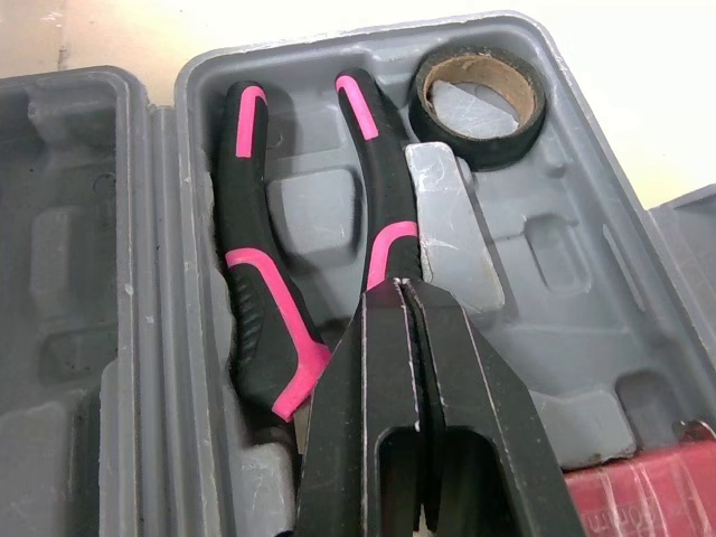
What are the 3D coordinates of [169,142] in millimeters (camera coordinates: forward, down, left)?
(120, -34, 52)

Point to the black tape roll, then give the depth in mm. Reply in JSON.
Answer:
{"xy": [478, 96], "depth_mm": 135}

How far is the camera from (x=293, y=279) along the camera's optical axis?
0.118m

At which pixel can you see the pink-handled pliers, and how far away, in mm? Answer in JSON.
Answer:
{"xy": [262, 281], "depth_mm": 107}

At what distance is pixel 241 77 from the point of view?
13.2cm

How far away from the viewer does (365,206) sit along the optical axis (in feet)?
0.405

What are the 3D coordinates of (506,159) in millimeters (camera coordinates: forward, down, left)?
(125, -31, -42)

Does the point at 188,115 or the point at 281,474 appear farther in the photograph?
the point at 188,115

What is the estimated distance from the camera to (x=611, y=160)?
0.115 meters

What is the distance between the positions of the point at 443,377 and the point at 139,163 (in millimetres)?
98

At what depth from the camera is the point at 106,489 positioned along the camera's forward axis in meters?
0.090

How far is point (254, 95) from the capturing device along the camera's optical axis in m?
0.128

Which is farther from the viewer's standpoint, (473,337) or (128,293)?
(128,293)

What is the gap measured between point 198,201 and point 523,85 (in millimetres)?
98

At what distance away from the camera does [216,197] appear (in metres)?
0.118

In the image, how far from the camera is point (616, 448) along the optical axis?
9.5 centimetres

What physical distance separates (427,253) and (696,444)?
7.3cm

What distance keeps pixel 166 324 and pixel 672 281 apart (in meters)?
0.119
